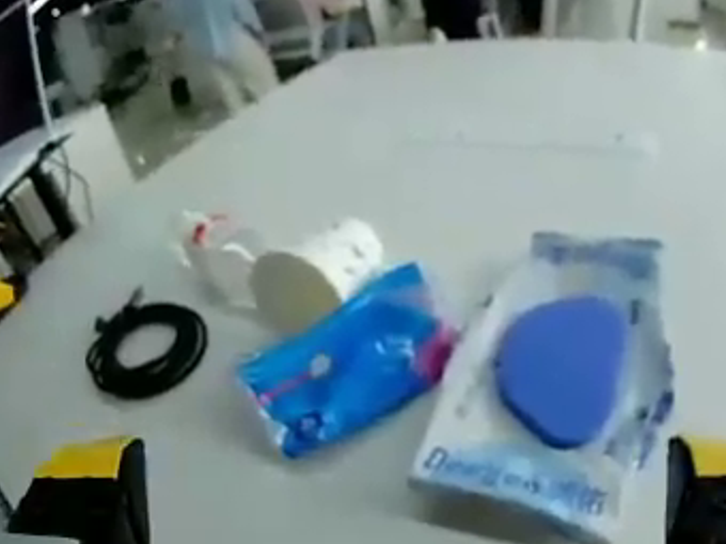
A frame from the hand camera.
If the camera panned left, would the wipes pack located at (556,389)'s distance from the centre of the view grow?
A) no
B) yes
B) yes
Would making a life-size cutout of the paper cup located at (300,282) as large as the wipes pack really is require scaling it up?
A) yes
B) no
A) yes
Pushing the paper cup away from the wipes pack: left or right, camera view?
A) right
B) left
B) left
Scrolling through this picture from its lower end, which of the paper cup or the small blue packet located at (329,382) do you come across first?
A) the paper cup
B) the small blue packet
B) the small blue packet
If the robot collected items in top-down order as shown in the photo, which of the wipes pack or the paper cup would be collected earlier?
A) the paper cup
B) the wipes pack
A) the paper cup
